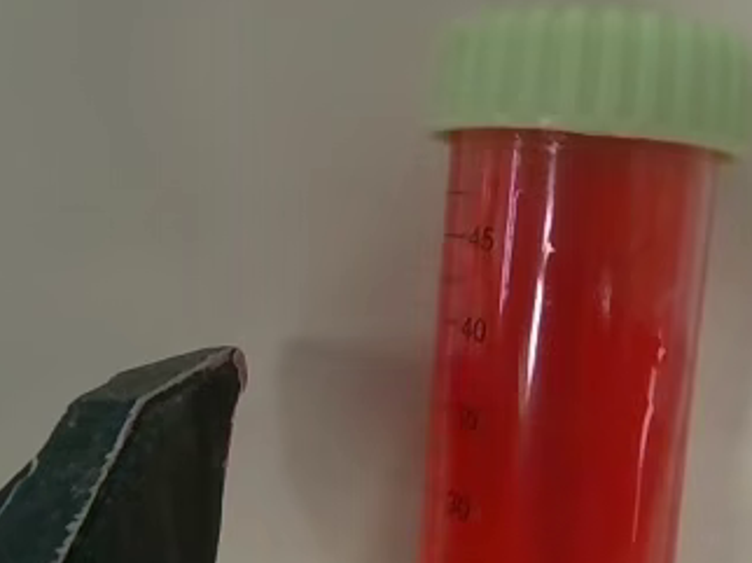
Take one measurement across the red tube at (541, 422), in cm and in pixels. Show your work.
Real size ≈ 3.1 cm
Edges: (429, 418), (684, 429)
Size in the image = √((684 − 429)² + (429 − 418)²) = 255 px
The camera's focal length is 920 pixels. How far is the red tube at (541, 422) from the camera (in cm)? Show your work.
Depth = focal length × real size ÷ size in the image = 920 × 3.1 ÷ 255 = 11.2 cm
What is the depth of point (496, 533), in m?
0.107
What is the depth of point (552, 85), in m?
0.099
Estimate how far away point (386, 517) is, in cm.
12.7
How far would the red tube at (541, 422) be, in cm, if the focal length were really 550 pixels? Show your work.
Depth = focal length × real size ÷ size in the image = 550 × 3.1 ÷ 255 = 6.7 cm
